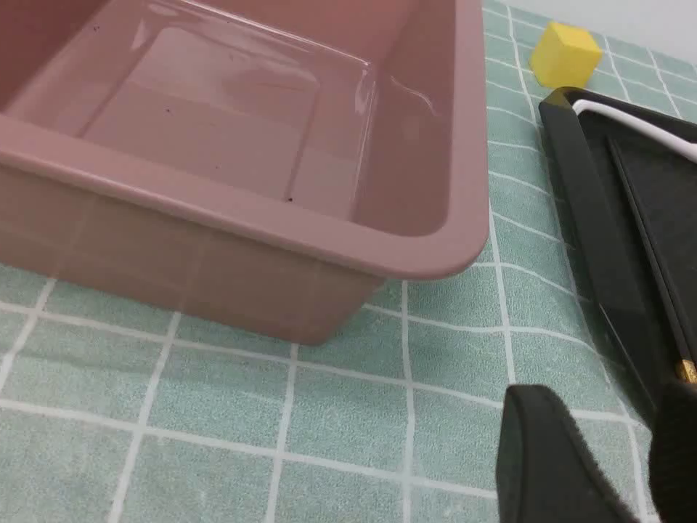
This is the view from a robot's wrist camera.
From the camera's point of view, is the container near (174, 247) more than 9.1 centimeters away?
yep
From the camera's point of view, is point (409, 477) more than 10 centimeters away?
yep
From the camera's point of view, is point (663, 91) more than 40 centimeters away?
yep
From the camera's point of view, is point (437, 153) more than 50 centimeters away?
nope
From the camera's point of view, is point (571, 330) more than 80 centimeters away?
nope
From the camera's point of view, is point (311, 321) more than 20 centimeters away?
yep
